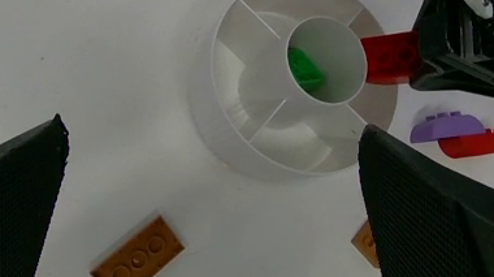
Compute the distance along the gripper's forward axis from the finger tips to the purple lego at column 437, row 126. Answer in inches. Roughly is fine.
The purple lego at column 437, row 126 is 7 inches ahead.
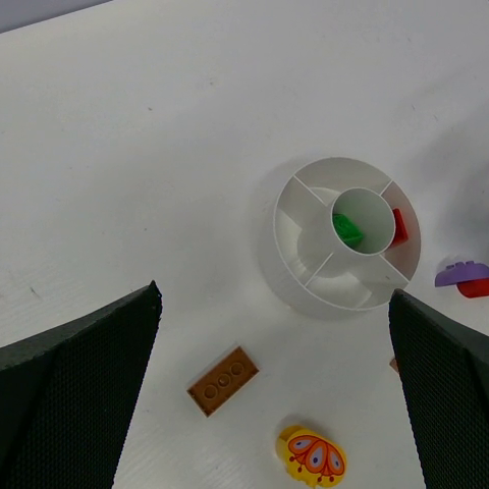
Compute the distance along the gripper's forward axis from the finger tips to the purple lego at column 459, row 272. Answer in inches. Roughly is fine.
The purple lego at column 459, row 272 is 8 inches ahead.
